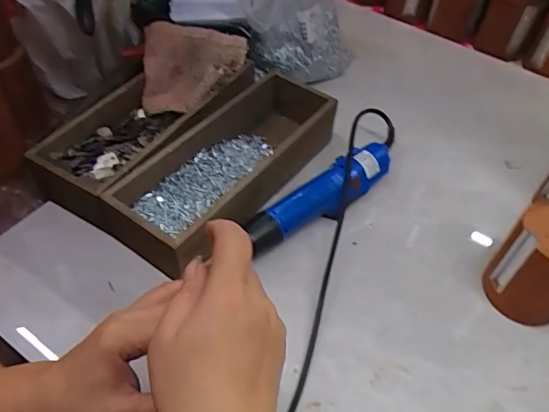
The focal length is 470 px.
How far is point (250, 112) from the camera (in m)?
0.51
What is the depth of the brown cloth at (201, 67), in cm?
58.2
